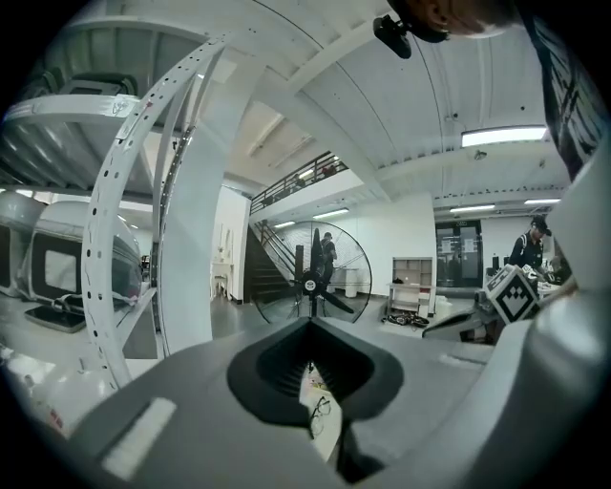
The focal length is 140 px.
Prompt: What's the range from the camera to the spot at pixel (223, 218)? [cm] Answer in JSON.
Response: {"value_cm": 333.5}

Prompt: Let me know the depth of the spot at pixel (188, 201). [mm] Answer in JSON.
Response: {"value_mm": 510}

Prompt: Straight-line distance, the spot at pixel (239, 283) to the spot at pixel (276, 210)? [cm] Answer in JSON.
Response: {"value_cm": 256.9}

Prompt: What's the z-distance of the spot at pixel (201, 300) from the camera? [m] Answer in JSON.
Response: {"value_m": 0.554}

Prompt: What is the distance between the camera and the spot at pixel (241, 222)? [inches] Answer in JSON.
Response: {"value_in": 101.3}

